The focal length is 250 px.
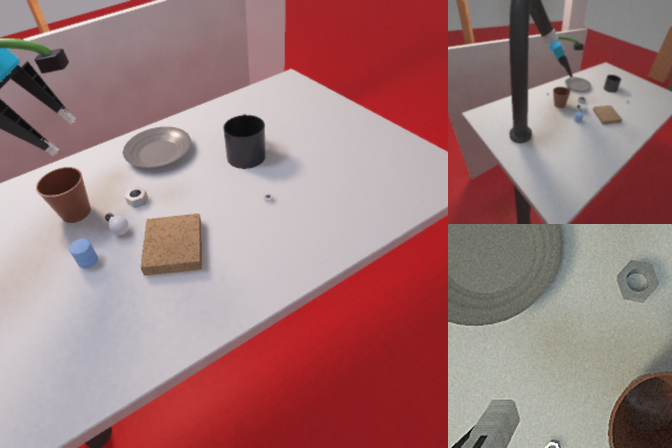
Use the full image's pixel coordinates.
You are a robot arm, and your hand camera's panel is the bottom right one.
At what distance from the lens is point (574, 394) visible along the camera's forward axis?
0.275 metres

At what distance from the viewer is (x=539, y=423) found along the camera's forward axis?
11.11 inches

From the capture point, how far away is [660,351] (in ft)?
0.837

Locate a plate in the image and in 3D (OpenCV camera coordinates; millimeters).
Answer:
[476, 246], at (-81, -96, 295)

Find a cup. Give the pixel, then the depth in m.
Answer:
(666, 431), 0.241 m

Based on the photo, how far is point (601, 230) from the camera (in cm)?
27.1

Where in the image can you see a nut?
(643, 271)
